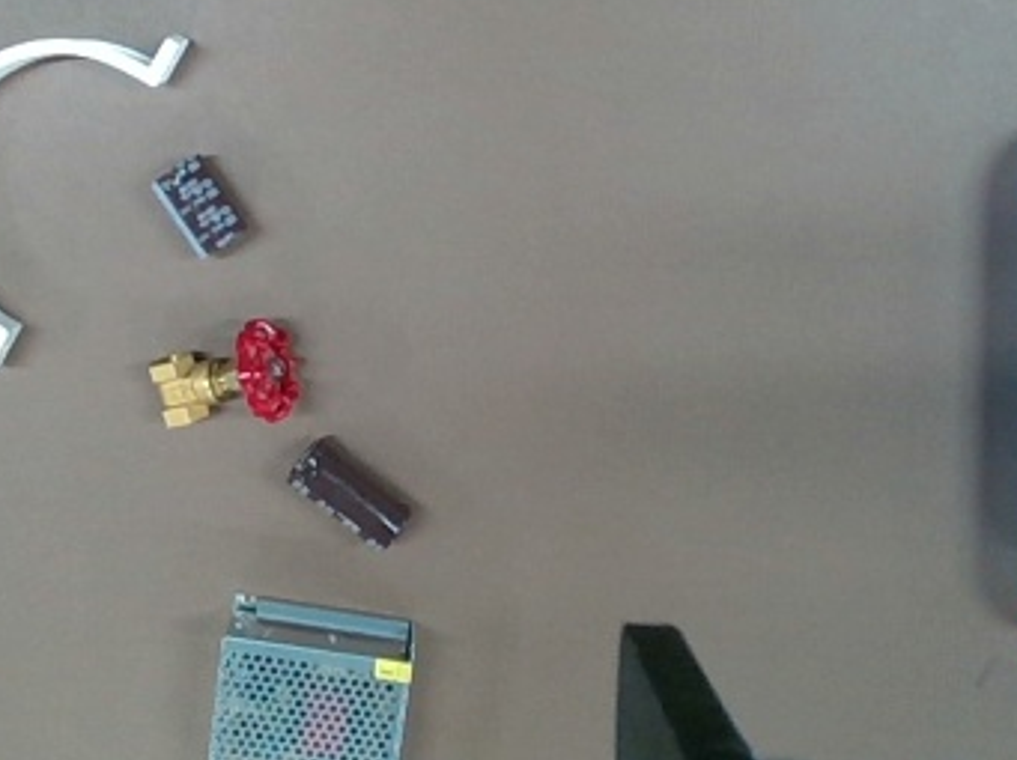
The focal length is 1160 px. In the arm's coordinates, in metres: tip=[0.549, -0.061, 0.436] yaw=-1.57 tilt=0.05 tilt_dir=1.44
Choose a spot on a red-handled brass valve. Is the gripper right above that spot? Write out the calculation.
Red-handled brass valve: at (263, 371)
Spot straight below the gripper: (377, 300)
Gap right in the picture ≈ -0.054 m
Gap up in the picture ≈ -0.029 m
Picture right, in the arm's axes = (cos(yaw), sin(yaw)) = (cos(-1.57), sin(-1.57)) = (0.001, -1.000)
Picture up, in the arm's axes = (-sin(yaw), cos(yaw)) = (1.000, 0.001)
Move = gap right · picture right + gap up · picture up = -0.054 · (0.001, -1.000) + (-0.029) · (1.000, 0.001) = (-0.029, 0.054) m
Target = tip + move = (0.549, -0.061) + (-0.029, 0.054) = (0.520, -0.007) m
Distance to move = √((-0.029)² + 0.054²) = 0.061 m
Lined up (within 0.02 m)? 0.061 ≥ 0.02, so no
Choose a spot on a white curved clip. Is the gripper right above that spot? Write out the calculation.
White curved clip: at (144, 67)
Spot straight below the gripper: (377, 300)
Gap right in the picture ≈ -0.112 m
Gap up in the picture ≈ 0.122 m
Picture right, in the arm's axes = (cos(yaw), sin(yaw)) = (cos(-1.57), sin(-1.57)) = (0.001, -1.000)
Picture up, in the arm's axes = (-sin(yaw), cos(yaw)) = (1.000, 0.001)
Move = gap right · picture right + gap up · picture up = -0.112 · (0.001, -1.000) + 0.122 · (1.000, 0.001) = (0.122, 0.112) m
Target = tip + move = (0.549, -0.061) + (0.122, 0.112) = (0.671, 0.051) m
Distance to move = √(0.122² + 0.112²) = 0.166 m
Lined up (within 0.02 m)? 0.166 ≥ 0.02, so no
